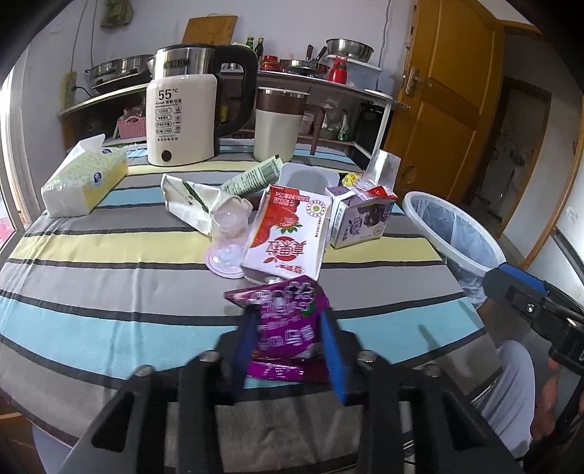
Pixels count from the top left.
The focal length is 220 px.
Which is at a greater distance from the camera, the white kettle or the crumpled white wrapper @ (x=190, y=201)?
The white kettle.
What's the distance between the white kettle @ (x=182, y=109) and the striped table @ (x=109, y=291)?
0.293 m.
For the brown-lidded jug and the purple carton @ (x=360, y=218), whose distance to the camera is larger?
The brown-lidded jug.
Work out which of the purple snack wrapper @ (x=285, y=328) and the red strawberry carton @ (x=288, y=233) is closer to the camera.
The purple snack wrapper.
Ignore everything else; how wide is the red strawberry carton @ (x=288, y=233)?
0.053 m.
